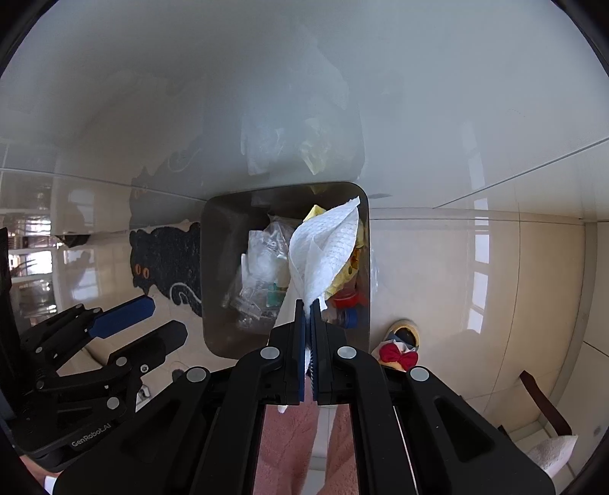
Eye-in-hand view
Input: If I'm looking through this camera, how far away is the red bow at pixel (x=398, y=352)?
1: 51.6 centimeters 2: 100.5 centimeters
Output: 1
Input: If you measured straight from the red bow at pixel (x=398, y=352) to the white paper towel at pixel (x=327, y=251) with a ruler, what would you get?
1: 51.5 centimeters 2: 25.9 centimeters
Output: 1
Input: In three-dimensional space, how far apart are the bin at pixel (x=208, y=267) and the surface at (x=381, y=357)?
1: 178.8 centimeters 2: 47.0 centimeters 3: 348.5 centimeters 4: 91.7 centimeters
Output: 2
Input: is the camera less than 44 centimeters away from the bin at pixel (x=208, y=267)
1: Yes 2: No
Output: 1
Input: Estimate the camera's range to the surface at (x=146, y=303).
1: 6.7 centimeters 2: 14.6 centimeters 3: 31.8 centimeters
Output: 2
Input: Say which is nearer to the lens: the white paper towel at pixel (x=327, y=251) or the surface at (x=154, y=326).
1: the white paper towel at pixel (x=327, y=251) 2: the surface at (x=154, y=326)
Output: 1
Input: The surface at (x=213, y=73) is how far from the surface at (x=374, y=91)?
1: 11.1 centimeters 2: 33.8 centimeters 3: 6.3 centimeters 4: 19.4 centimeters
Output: 3
